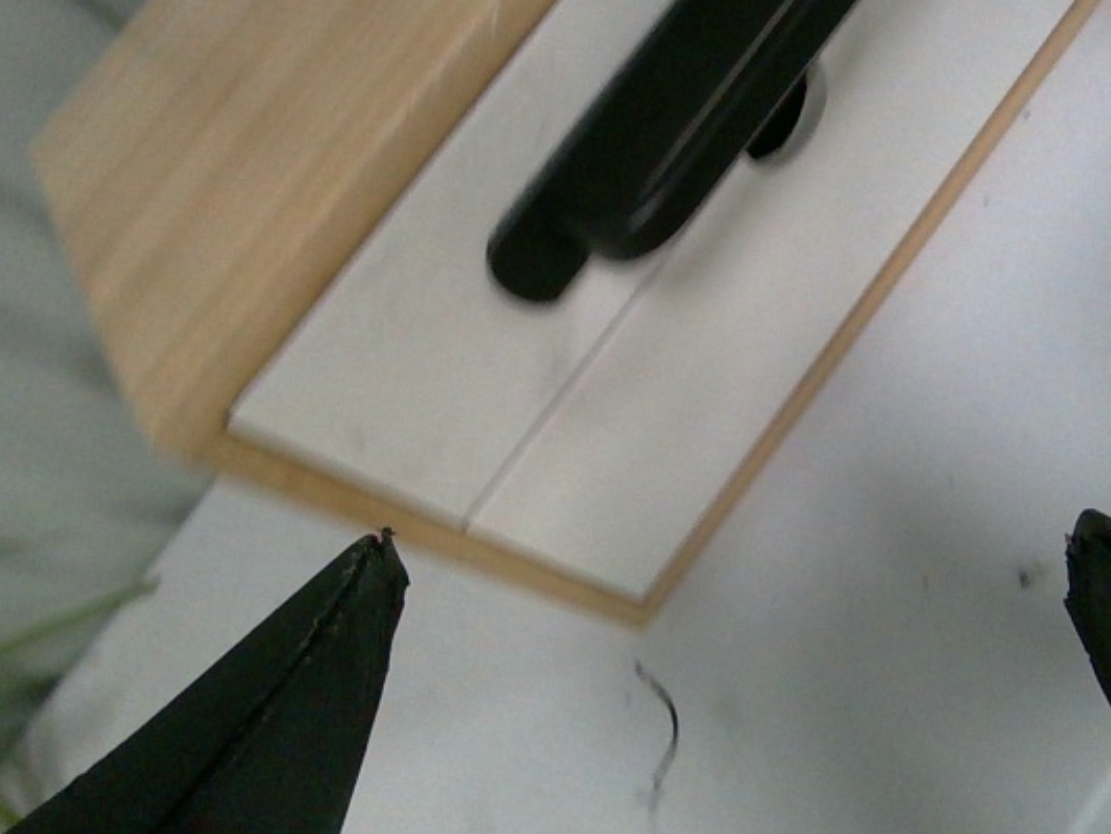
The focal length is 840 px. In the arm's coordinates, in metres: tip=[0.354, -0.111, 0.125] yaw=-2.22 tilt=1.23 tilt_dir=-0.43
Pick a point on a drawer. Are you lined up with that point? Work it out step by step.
Drawer: at (428, 357)
Spot straight below the gripper: (1014, 774)
Gap right in the picture ≈ -0.087 m
Gap up in the picture ≈ 0.076 m
Picture right, in the arm's axes = (cos(yaw), sin(yaw)) = (cos(-2.22), sin(-2.22)) = (-0.605, -0.797)
Picture up, in the arm's axes = (-sin(yaw), cos(yaw)) = (0.797, -0.605)
Move = gap right × picture right + gap up × picture up = -0.087 × (-0.605, -0.797) + 0.076 × (0.797, -0.605) = (0.113, 0.023) m
Target = tip + move = (0.354, -0.111) + (0.113, 0.023) = (0.467, -0.088) m
Distance to move = √(0.113² + 0.023²) = 0.115 m
Lined up (within 0.02 m)? 0.115 ≥ 0.02, so no
